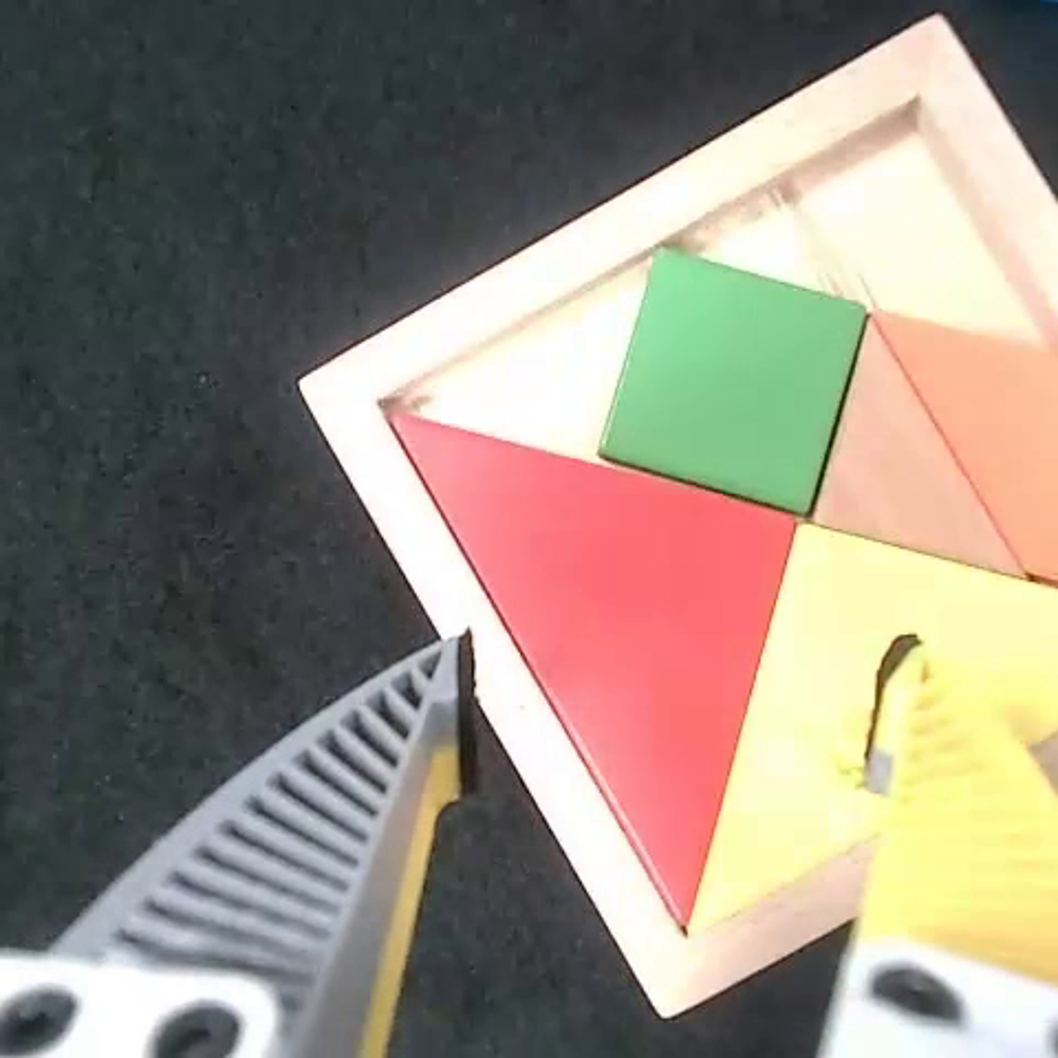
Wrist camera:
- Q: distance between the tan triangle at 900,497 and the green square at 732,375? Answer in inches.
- 1.3 inches
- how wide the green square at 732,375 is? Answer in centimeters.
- 3.5 centimeters
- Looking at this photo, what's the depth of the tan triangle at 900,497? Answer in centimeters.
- 16.0 centimeters
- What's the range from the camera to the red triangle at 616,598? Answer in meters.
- 0.162 meters
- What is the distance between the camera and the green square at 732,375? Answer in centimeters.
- 16.1 centimeters
